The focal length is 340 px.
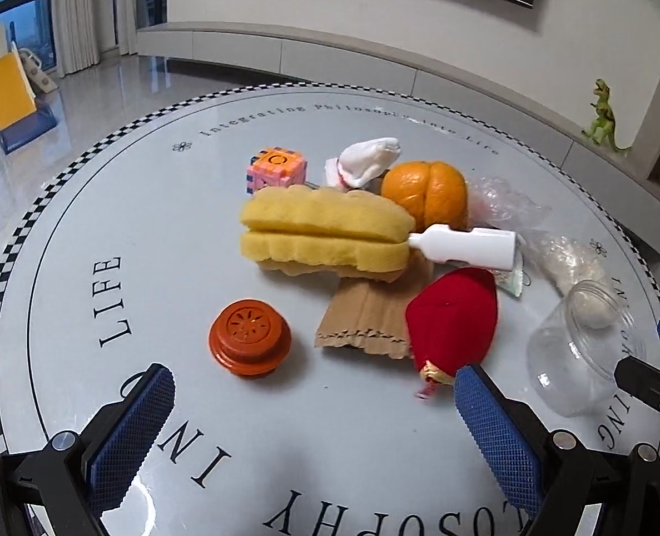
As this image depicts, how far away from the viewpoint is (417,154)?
40.0 centimetres

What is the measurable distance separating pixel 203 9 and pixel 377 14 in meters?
1.203

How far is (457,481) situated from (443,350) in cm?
7.6

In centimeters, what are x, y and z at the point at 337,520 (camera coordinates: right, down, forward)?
(0.5, 11.9, 13.0)

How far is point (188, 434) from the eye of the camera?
0.149 meters

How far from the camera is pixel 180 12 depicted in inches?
67.49

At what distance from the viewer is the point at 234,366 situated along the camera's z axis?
161 millimetres

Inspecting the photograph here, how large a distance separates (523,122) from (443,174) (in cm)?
111.2

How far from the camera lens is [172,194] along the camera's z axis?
0.921ft

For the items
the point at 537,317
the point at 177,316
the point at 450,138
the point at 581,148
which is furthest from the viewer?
the point at 581,148

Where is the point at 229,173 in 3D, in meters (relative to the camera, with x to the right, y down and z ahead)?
(-0.096, -0.092, 0.313)

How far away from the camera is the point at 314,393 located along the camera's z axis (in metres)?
0.177

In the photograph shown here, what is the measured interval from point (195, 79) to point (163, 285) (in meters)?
2.163

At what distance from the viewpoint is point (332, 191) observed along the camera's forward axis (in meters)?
0.201

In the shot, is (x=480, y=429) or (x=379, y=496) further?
(x=379, y=496)

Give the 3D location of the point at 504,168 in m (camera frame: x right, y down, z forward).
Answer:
(0.246, -0.142, 0.427)

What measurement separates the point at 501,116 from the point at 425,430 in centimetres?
123.3

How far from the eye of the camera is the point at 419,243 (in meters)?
0.190

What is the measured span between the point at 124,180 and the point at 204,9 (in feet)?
7.091

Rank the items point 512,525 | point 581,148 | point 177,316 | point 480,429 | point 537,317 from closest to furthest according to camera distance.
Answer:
point 480,429, point 512,525, point 177,316, point 537,317, point 581,148

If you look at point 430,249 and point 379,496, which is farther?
point 430,249

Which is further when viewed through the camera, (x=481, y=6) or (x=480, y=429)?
(x=481, y=6)

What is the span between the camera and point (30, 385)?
14.0cm
